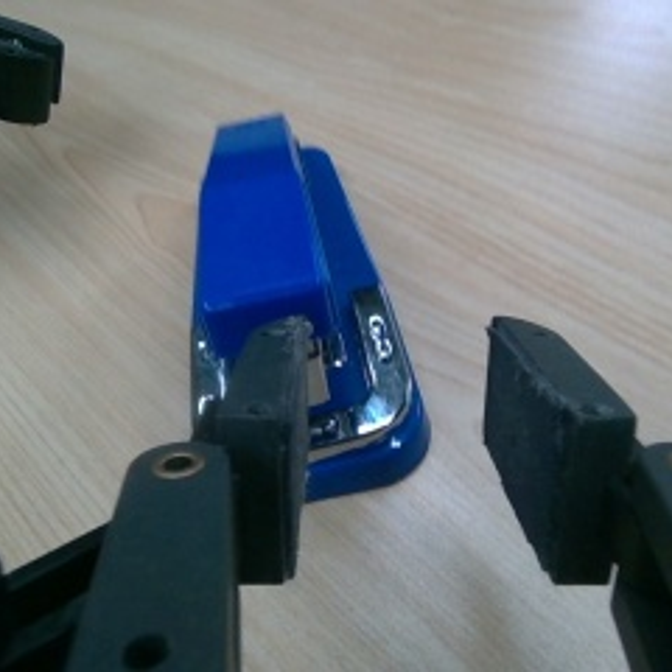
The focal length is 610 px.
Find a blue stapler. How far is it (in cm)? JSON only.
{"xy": [284, 261], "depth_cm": 12.5}
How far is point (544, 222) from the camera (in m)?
0.200
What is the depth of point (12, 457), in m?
0.162
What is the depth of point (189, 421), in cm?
16.3
